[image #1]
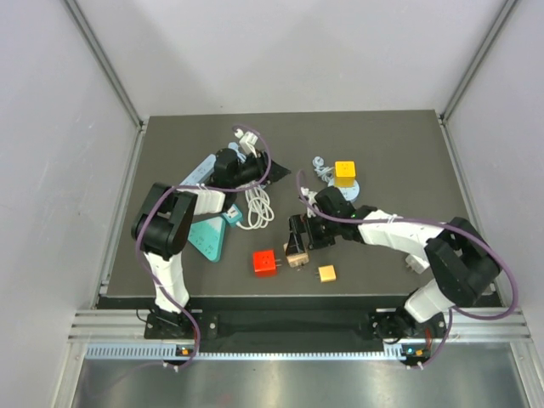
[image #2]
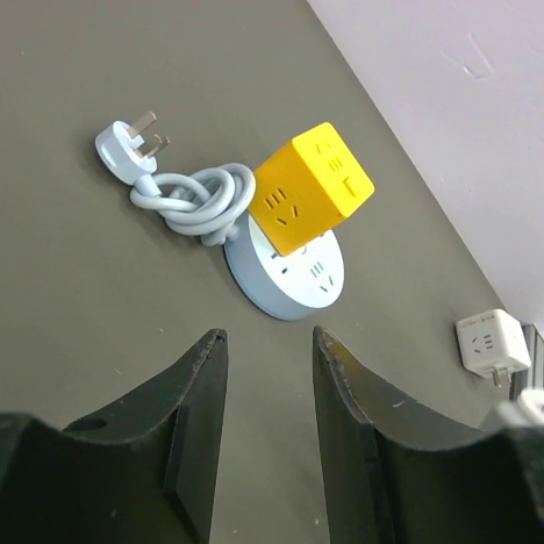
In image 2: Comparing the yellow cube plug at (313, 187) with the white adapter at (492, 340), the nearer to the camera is the yellow cube plug.
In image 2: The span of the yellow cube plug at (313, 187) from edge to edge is 8.1 cm.
